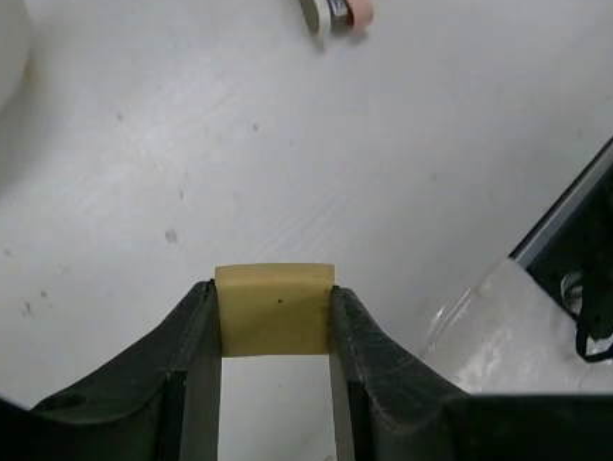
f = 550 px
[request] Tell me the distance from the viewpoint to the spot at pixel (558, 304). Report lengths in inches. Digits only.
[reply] 14.7
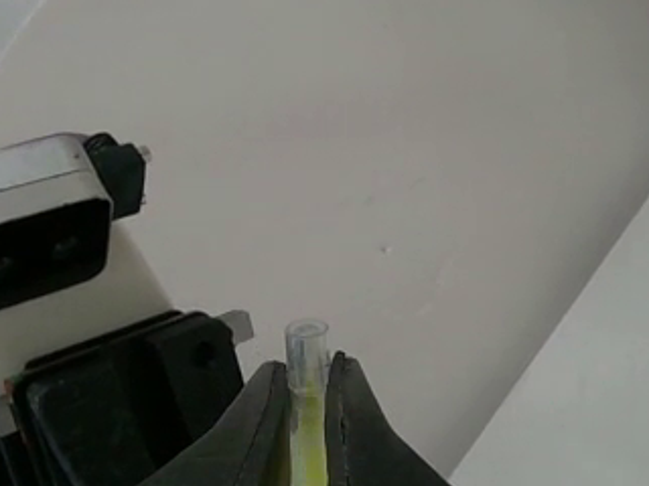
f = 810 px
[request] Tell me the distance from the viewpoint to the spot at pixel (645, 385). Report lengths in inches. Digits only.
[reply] 23.0
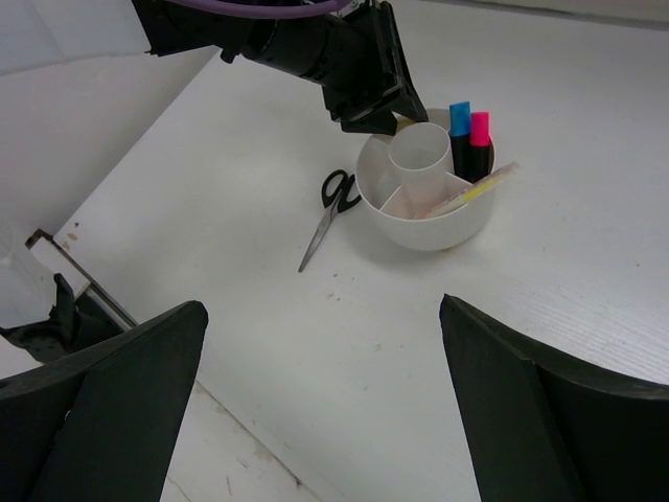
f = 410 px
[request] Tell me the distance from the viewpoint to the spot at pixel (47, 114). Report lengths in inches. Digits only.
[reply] 27.4
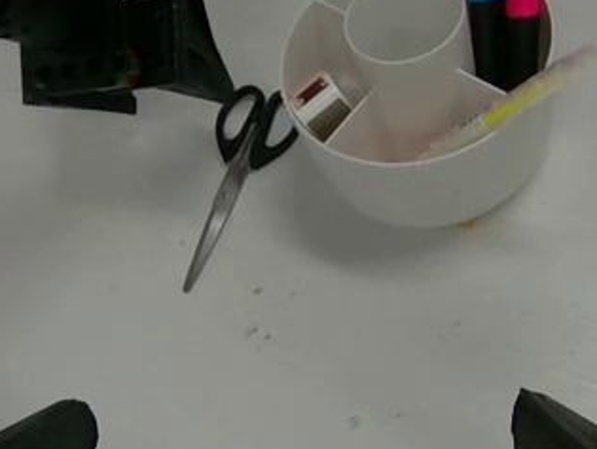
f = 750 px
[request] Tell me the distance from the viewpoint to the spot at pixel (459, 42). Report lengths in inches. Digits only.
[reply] 15.0
